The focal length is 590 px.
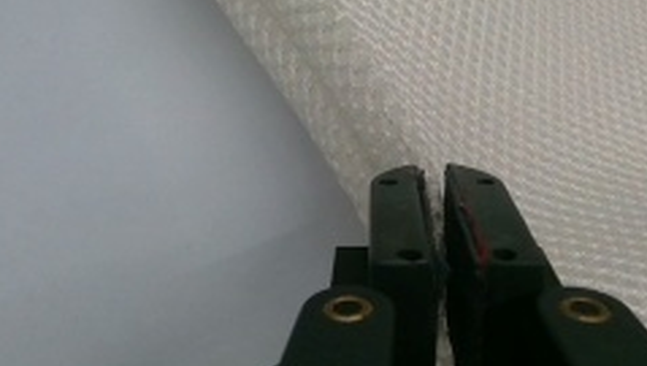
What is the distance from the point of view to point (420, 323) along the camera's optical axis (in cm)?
7.9

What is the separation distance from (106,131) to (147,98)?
14 millimetres

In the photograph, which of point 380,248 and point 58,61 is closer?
point 380,248

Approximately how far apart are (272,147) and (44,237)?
5.7 centimetres

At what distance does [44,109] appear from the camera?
15.7 centimetres

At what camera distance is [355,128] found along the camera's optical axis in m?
0.134

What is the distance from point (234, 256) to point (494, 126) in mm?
84

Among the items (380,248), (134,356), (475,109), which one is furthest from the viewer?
(475,109)

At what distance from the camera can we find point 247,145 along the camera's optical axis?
15.6cm

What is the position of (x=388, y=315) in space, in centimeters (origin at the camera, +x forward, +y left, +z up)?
(7.1, -0.8, -1.6)

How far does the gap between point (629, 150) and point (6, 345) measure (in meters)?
0.173

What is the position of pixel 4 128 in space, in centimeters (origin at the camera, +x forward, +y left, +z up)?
(15.3, 8.0, 1.4)

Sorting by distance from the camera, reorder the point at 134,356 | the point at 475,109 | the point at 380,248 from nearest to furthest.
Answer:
1. the point at 380,248
2. the point at 134,356
3. the point at 475,109

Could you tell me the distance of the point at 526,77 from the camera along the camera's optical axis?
179mm

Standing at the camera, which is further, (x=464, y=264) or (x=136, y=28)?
(x=136, y=28)

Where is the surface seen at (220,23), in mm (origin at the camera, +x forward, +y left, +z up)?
(176, 30, 47)

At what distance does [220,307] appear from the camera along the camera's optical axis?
13.3 centimetres

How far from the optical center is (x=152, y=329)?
0.130m

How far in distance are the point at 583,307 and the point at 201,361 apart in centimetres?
8.3

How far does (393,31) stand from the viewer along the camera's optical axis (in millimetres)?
175

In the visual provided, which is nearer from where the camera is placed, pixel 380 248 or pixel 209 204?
pixel 380 248

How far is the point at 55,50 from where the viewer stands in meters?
0.167

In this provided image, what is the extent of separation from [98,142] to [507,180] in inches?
4.32
